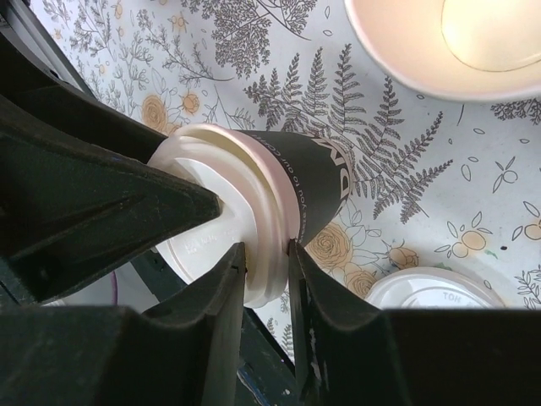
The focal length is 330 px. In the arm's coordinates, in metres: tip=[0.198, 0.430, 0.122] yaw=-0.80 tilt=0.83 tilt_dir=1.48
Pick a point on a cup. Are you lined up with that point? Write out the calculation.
Cup: at (281, 183)
Spot straight below the gripper: (267, 249)
Error right in the image ≈ 0.005 m
Error up in the image ≈ 0.030 m
Image right, in the arm's axes = (cos(yaw), sin(yaw)) = (cos(-0.80), sin(-0.80)) = (0.697, -0.717)
Image up, in the arm's axes = (-sin(yaw), cos(yaw)) = (0.717, 0.697)
Move = error right × image right + error up × image up = 0.005 × (0.697, -0.717) + 0.030 × (0.717, 0.697) = (0.025, 0.017) m
New position = tip + move = (0.198, 0.430) + (0.025, 0.017) = (0.223, 0.447) m
Distance to move = √(0.025² + 0.017²) = 0.030 m
Lined up (within 0.02 m)? 0.030 ≥ 0.02, so no
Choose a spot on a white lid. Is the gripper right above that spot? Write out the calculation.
White lid: at (423, 288)
Spot straight below the gripper: (267, 249)
Error right in the image ≈ 0.053 m
Error up in the image ≈ -0.044 m
Image right, in the arm's axes = (cos(yaw), sin(yaw)) = (cos(-0.80), sin(-0.80)) = (0.697, -0.717)
Image up, in the arm's axes = (-sin(yaw), cos(yaw)) = (0.717, 0.697)
Move = error right × image right + error up × image up = 0.053 × (0.697, -0.717) + (-0.044) × (0.717, 0.697) = (0.005, -0.069) m
New position = tip + move = (0.198, 0.430) + (0.005, -0.069) = (0.203, 0.361) m
Distance to move = √(0.005² + (-0.069)²) = 0.069 m
Lined up (within 0.02 m)? 0.069 ≥ 0.02, so no
